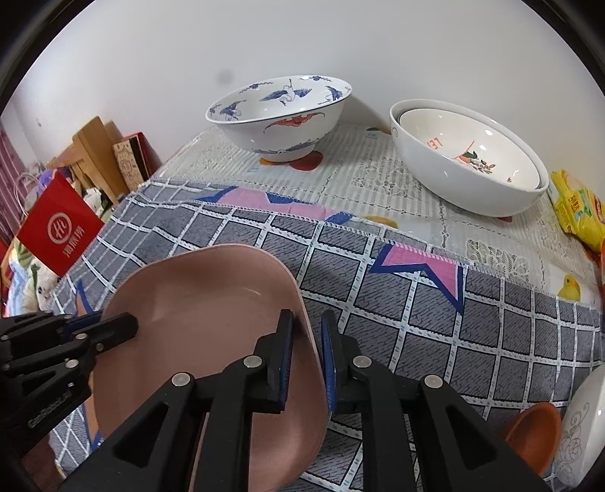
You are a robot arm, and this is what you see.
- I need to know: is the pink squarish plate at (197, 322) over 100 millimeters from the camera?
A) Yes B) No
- A) Yes
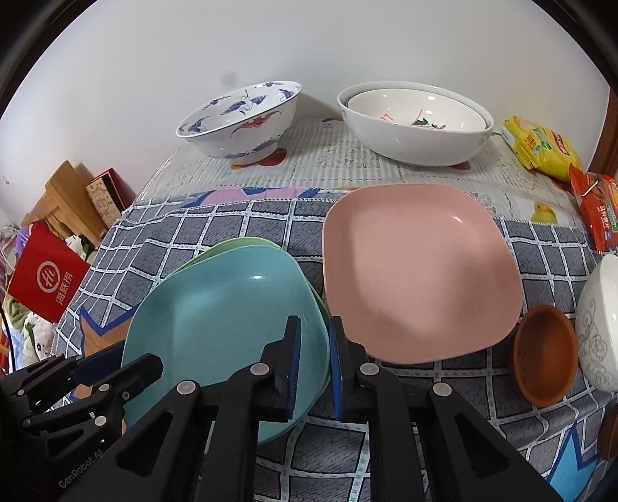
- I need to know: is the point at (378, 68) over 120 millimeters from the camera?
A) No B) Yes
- B) Yes
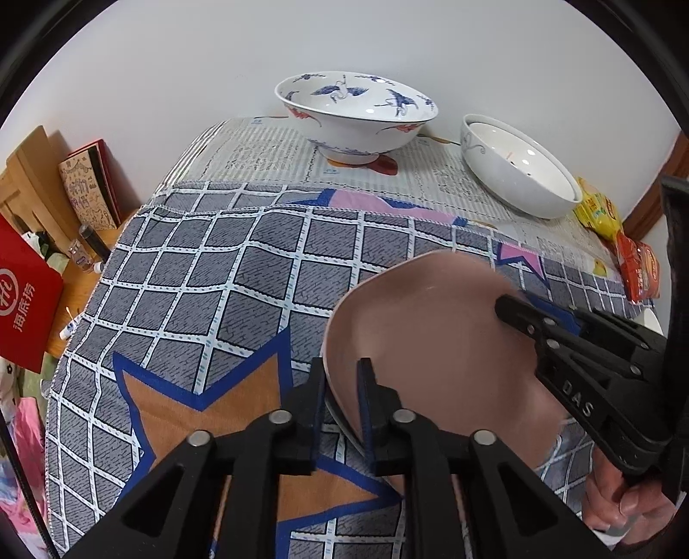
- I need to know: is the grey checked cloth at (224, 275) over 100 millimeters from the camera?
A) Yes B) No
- A) Yes
